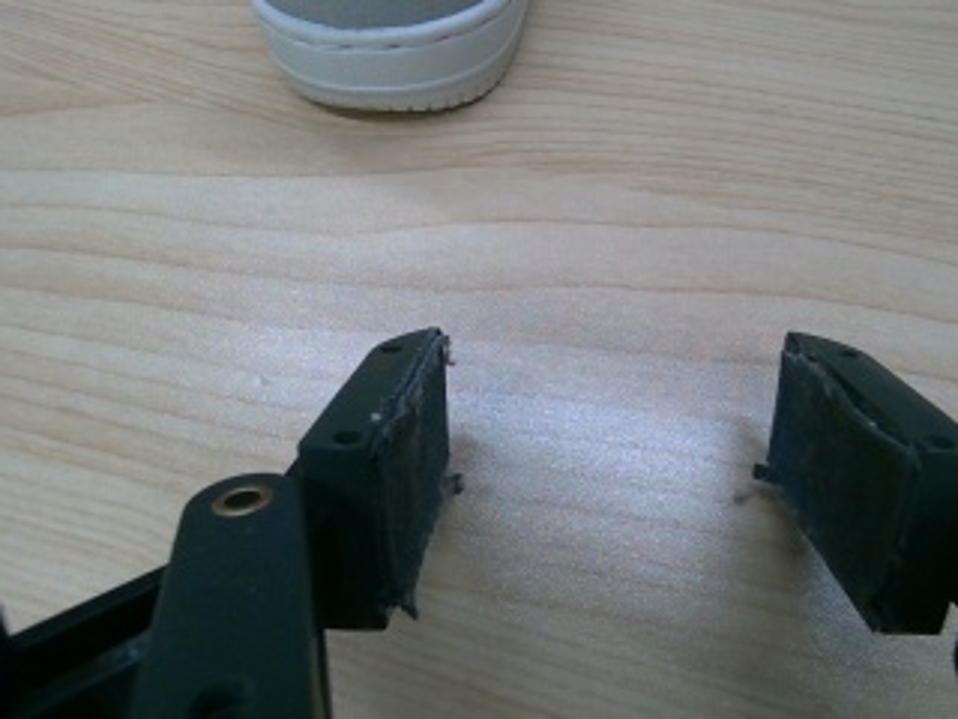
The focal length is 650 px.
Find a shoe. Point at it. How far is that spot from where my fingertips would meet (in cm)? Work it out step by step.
Where the fingertips would meet: at (610, 397), depth ≈ 11.2 cm
Shoe: at (399, 55), depth ≈ 13.0 cm
Ahead = object depth − fingertip depth = 13.0 − 11.2 = 1.8 cm
Right of the fingertips ≈ -4.1 cm
Down from the fingertips ≈ -6.7 cm
Distance = √(ahead² + right² + down²) = √(1.8² + (-4.1)² + (-6.7)²) = 8.1 cm
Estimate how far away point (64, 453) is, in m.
0.11
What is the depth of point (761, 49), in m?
0.16
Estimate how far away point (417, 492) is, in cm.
7.9
